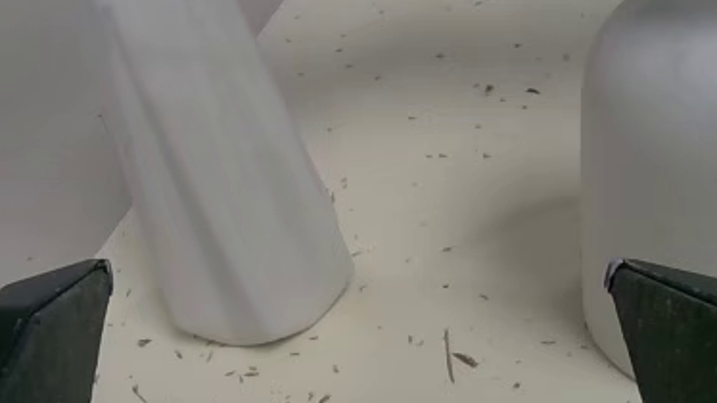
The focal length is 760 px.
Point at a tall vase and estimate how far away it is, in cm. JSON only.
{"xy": [250, 256], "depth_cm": 23.3}
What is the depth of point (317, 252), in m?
0.245
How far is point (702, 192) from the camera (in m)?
0.160
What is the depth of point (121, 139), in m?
0.218
